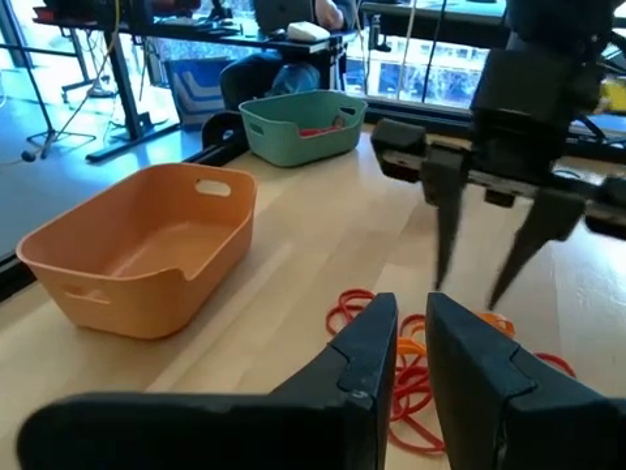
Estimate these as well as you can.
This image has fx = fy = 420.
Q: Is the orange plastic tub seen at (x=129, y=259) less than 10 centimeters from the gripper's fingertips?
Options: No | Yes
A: No
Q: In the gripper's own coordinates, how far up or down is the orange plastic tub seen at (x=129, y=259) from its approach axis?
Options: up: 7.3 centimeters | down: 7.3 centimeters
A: down: 7.3 centimeters
